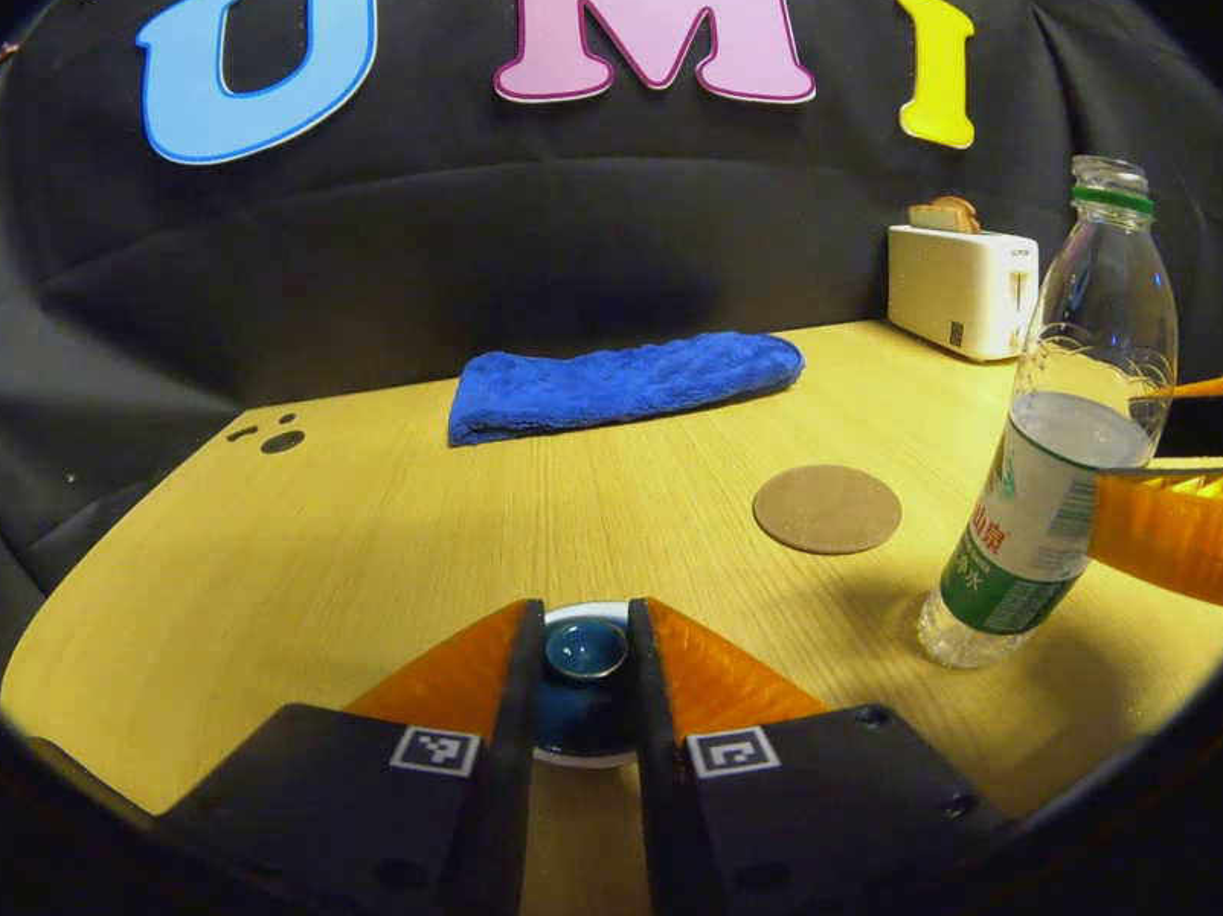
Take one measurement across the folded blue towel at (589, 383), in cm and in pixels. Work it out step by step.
Physical size ~ 34.4 cm
Edge pixels: (453, 402), (802, 355)
Size in the image = sqrt((802 - 453)**2 + (402 - 355)**2) = 352 px
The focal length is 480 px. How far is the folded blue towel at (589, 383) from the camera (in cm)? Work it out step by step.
Distance from the camera = focal length * physical size / size in the image = 480 * 34.4 / 352 = 46.9 cm
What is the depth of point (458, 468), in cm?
38.3
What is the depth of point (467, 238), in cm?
48.1
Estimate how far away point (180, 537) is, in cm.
29.1
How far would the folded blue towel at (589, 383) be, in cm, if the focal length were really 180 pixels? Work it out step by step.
Distance from the camera = focal length * physical size / size in the image = 180 * 34.4 / 352 = 17.6 cm
